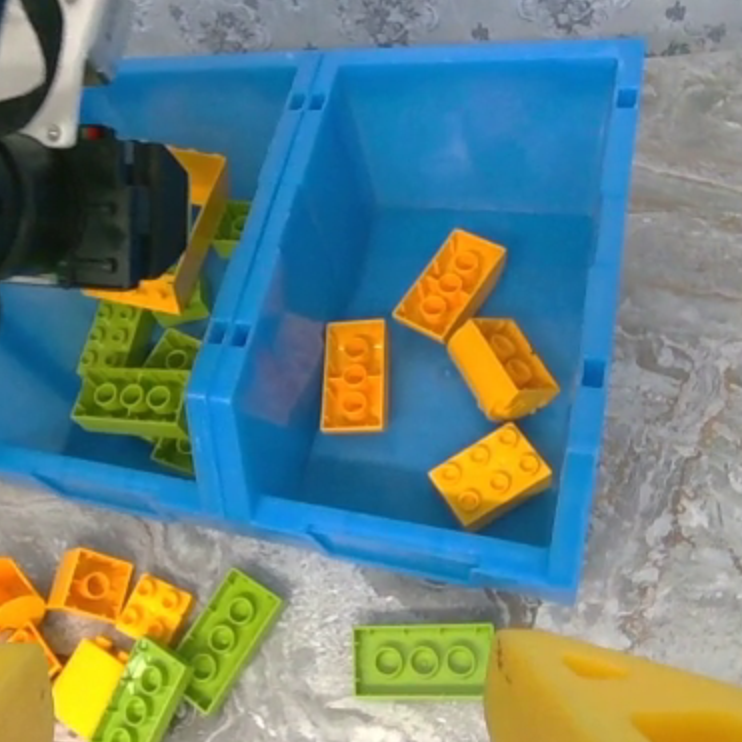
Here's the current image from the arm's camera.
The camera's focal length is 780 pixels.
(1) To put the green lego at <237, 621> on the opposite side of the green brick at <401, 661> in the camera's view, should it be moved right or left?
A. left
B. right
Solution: B
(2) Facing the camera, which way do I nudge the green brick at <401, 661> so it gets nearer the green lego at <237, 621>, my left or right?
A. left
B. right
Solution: B
